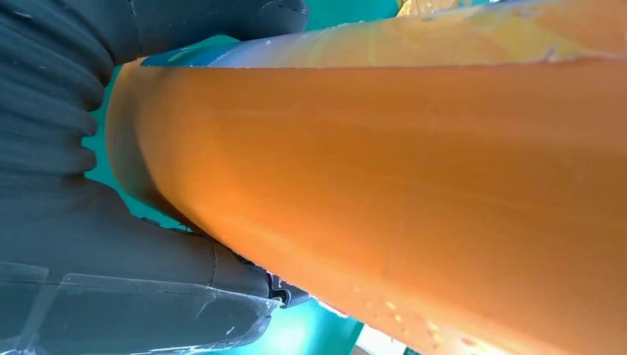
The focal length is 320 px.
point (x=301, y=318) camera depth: 473 millimetres
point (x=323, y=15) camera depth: 339 millimetres
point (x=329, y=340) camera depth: 553 millimetres
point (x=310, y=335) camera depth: 504 millimetres
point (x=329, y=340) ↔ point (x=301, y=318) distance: 118 millimetres
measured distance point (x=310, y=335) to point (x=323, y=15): 453 millimetres
